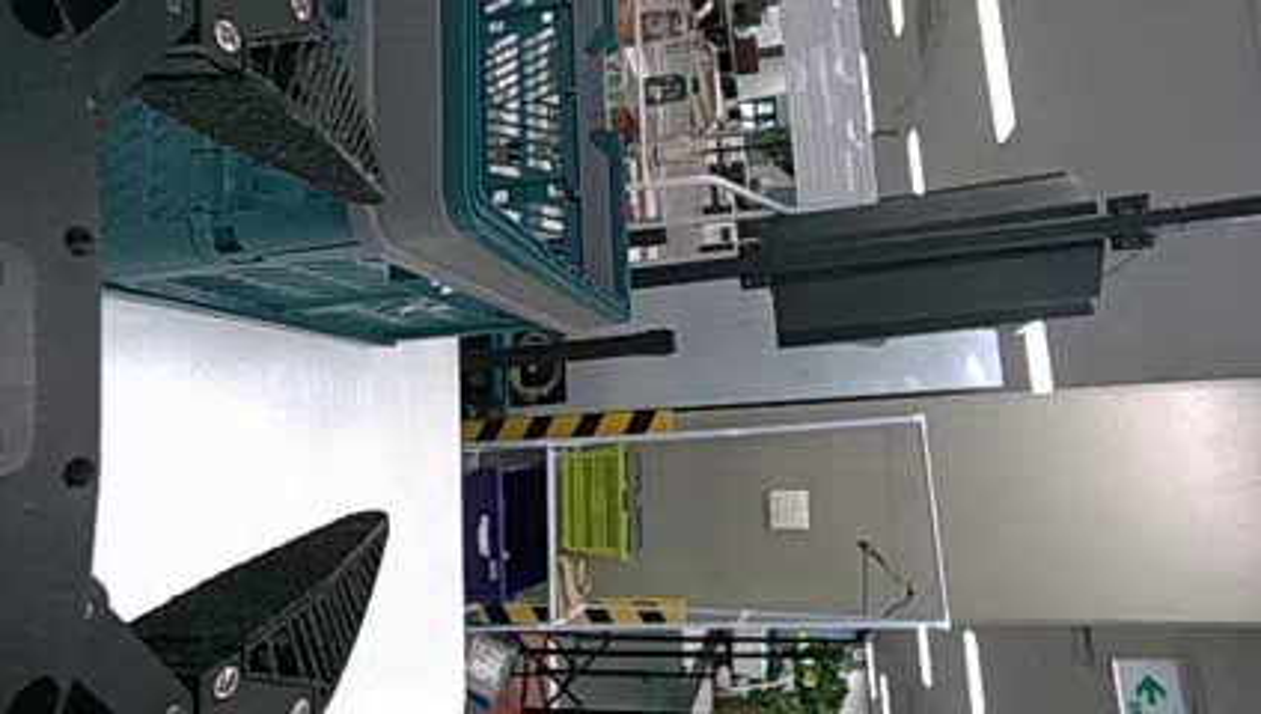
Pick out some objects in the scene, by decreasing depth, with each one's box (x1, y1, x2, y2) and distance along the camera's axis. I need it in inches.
lime green crate: [562, 443, 630, 562], 76.4 in
teal plastic crate: [98, 0, 630, 342], 23.9 in

